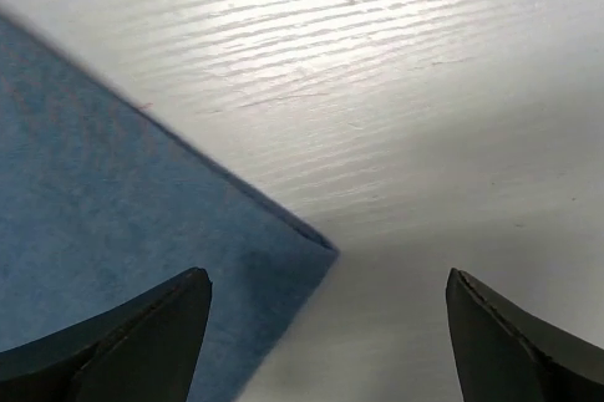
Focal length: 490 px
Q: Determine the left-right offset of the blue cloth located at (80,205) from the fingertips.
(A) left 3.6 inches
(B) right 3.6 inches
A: (A) left 3.6 inches
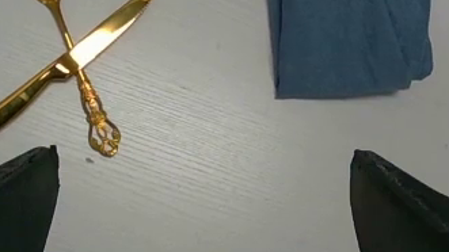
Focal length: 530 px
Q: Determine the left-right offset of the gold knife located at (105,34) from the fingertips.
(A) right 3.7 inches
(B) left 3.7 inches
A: (B) left 3.7 inches
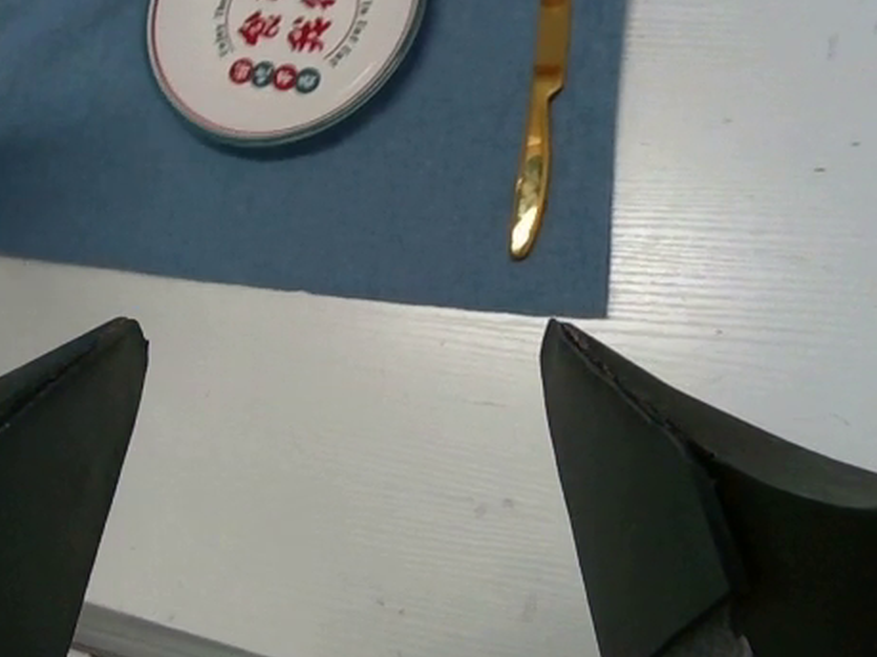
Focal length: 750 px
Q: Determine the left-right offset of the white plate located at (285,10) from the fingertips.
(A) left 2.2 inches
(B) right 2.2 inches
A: (A) left 2.2 inches
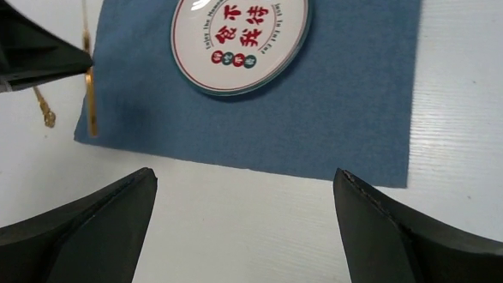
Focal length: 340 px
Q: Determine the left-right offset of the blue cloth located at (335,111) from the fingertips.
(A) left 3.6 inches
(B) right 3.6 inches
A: (B) right 3.6 inches
